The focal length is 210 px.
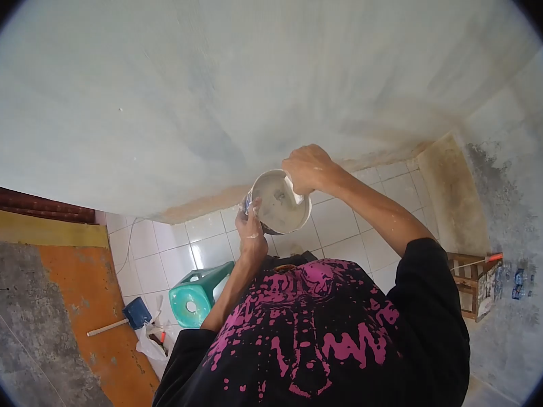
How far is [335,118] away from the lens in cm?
64.4

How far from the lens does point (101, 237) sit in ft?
4.264

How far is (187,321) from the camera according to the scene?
88.1cm

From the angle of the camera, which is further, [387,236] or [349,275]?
[349,275]

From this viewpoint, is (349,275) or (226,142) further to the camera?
(226,142)

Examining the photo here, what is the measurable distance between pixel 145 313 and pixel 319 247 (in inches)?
57.33

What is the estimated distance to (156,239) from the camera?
139.6cm

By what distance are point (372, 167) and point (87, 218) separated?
237.3cm

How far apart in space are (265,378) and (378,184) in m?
1.525

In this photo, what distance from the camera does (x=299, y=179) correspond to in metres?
0.350

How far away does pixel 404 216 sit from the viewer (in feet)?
0.953

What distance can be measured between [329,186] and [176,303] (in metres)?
0.981

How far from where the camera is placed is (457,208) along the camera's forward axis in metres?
1.048

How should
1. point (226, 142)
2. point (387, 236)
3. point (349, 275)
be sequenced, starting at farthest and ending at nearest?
point (226, 142), point (349, 275), point (387, 236)

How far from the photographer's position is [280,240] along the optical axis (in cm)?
139.7

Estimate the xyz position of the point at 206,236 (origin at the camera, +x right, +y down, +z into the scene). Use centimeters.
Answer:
(-46.5, 23.0, 142.5)

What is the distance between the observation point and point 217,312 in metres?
0.387

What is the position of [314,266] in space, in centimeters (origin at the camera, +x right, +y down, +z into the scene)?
(8.2, 12.1, 38.2)

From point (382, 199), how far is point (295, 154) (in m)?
0.172

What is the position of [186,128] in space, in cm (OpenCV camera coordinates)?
(-21.6, -19.4, 48.1)

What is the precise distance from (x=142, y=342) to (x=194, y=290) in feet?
2.755

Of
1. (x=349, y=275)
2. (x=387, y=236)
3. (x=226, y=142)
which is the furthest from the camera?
(x=226, y=142)
